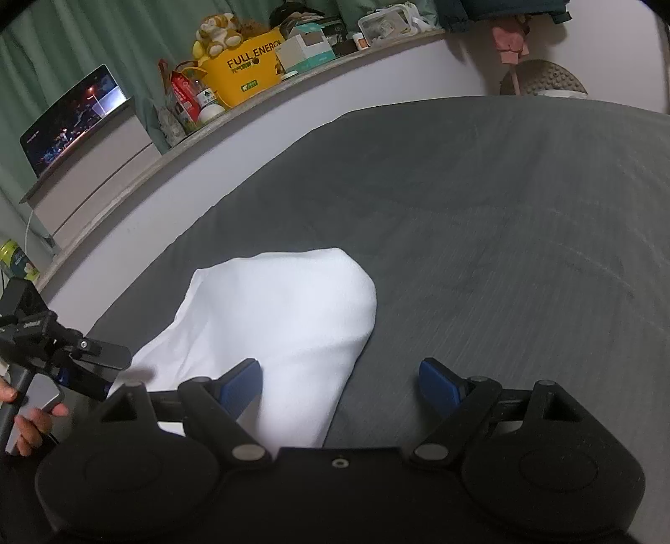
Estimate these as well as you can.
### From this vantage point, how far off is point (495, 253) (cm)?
The distance between the lens and point (495, 253) is 22 centimetres.

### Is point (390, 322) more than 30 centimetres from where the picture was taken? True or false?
False

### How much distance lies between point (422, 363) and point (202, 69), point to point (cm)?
As the crow flies, point (422, 363) to point (202, 69) is 117 centimetres.

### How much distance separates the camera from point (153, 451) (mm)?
The estimated depth of point (153, 451) from the camera is 50 millimetres.

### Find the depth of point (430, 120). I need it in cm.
In camera coordinates, point (430, 120) has a depth of 47 centimetres.

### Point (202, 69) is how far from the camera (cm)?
In this image, the depth of point (202, 69) is roughly 80 centimetres.

